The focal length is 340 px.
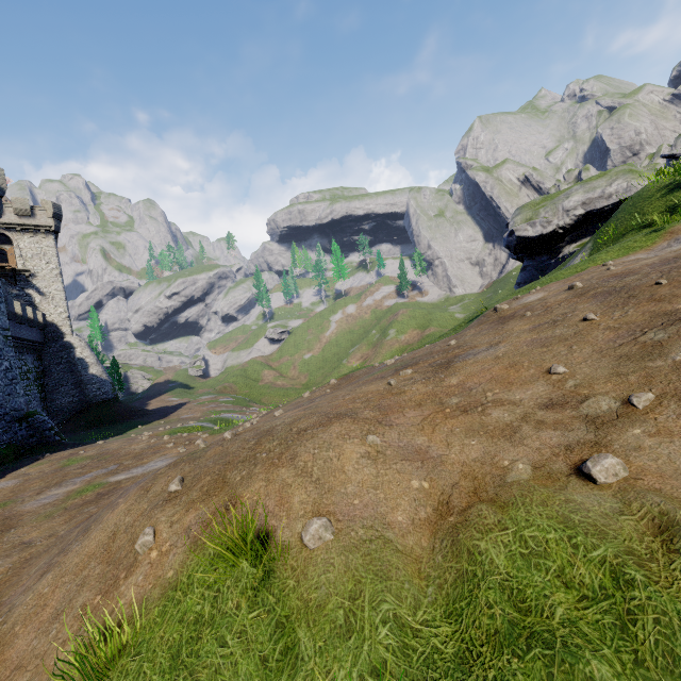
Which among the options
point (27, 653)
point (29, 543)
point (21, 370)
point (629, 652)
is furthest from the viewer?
point (21, 370)

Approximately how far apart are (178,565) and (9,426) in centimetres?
2293

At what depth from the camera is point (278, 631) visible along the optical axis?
284 centimetres

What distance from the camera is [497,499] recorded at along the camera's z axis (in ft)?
10.8

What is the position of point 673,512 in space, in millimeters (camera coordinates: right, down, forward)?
(2396, 1238, 2453)

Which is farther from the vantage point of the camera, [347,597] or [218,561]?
[218,561]

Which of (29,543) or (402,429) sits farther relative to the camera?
(29,543)

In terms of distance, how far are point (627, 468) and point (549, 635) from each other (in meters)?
1.67

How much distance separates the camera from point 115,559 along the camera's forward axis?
13.4 ft

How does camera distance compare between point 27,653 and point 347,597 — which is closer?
point 347,597

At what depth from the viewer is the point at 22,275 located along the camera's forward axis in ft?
119

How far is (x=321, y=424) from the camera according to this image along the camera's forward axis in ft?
16.5

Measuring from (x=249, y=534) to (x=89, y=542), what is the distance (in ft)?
10.8

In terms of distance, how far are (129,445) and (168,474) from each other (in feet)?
42.1

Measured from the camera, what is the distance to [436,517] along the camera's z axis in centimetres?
346

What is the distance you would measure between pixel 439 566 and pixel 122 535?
391cm

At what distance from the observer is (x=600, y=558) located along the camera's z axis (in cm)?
244

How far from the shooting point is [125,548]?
4.12m

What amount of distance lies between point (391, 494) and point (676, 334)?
4.27 m

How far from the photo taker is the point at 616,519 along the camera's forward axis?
2635mm

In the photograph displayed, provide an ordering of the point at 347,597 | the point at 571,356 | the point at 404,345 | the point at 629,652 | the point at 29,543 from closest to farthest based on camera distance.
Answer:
the point at 629,652
the point at 347,597
the point at 571,356
the point at 29,543
the point at 404,345

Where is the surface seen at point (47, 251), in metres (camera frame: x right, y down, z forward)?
(-32.66, -9.90, 37.94)

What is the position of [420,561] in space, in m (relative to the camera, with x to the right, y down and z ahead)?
(0.74, 2.04, 3.14)
